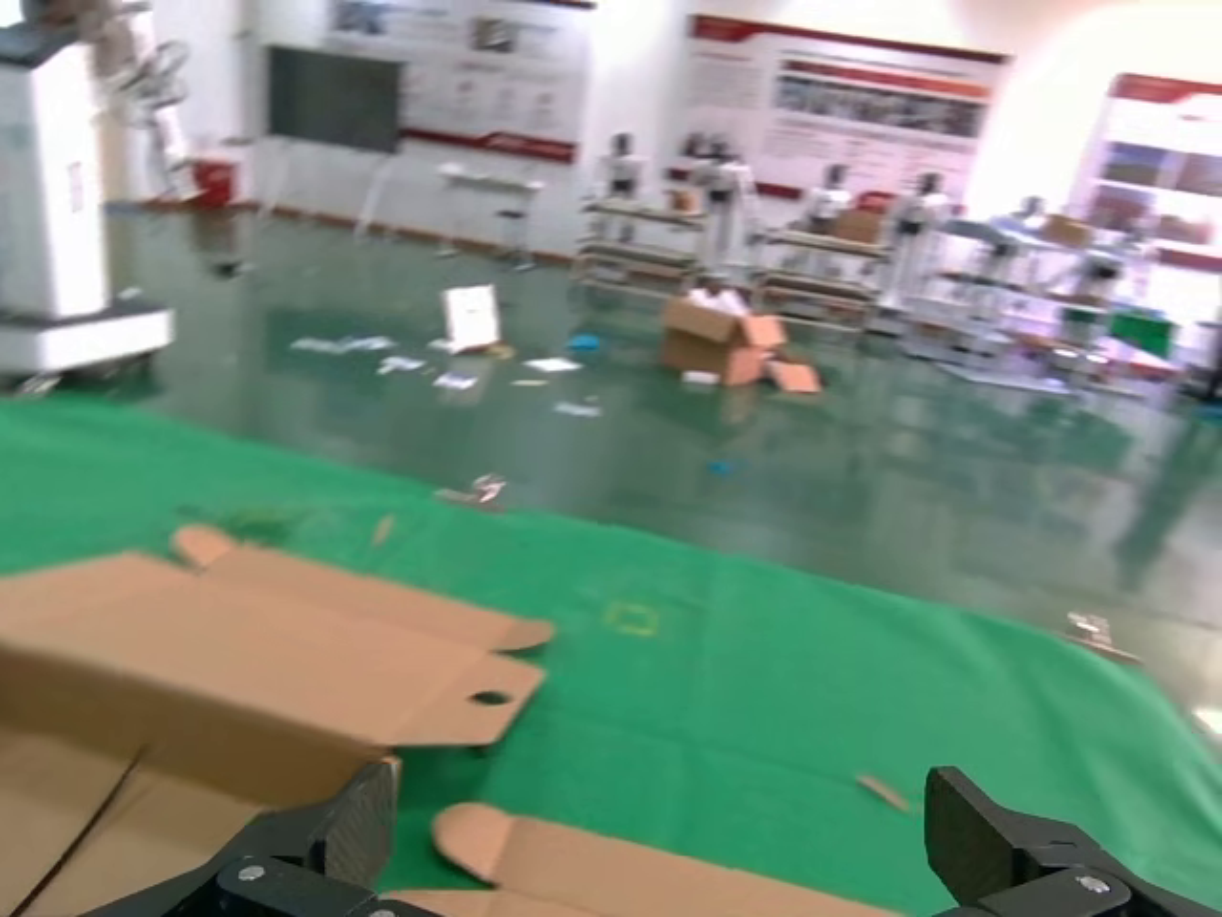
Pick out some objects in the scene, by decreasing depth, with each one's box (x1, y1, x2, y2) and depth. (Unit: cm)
- black display board: [267, 46, 403, 153]; 602.1 cm
- metal rack: [571, 199, 708, 298]; 600.4 cm
- white robot: [592, 134, 649, 243]; 579.4 cm
- wall poster: [328, 0, 596, 162]; 577.8 cm
- metal rack: [752, 229, 888, 332]; 570.8 cm
- white robot: [691, 139, 760, 271]; 565.7 cm
- white robot: [785, 164, 853, 277]; 557.7 cm
- brown cardboard box: [832, 210, 886, 245]; 556.0 cm
- wall poster: [672, 15, 1006, 199]; 545.2 cm
- white robot: [880, 174, 953, 308]; 542.4 cm
- brown cardboard box: [1043, 214, 1094, 248]; 511.3 cm
- wall poster: [1075, 75, 1222, 273]; 494.9 cm
- blue plastic object: [567, 334, 601, 352]; 464.5 cm
- brown cardboard box: [663, 298, 787, 386]; 411.9 cm
- white robot: [0, 0, 195, 392]; 265.6 cm
- brown cardboard box: [0, 529, 542, 917]; 38.3 cm
- brown cardboard box: [390, 804, 888, 917]; 36.9 cm

